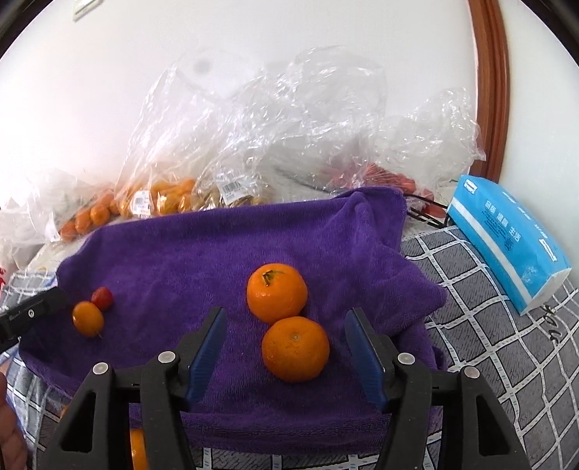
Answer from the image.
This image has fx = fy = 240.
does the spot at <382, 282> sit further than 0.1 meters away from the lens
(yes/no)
Yes.
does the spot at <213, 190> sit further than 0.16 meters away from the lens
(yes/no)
Yes.
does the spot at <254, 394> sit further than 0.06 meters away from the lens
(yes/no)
Yes.
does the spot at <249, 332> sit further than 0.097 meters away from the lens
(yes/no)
Yes.
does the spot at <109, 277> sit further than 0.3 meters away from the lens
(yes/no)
No.
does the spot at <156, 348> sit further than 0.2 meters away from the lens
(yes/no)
No.
